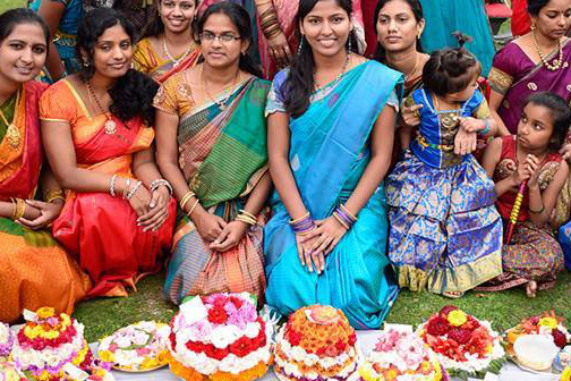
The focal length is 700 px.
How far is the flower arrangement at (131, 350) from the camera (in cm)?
280.3
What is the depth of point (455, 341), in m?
2.684
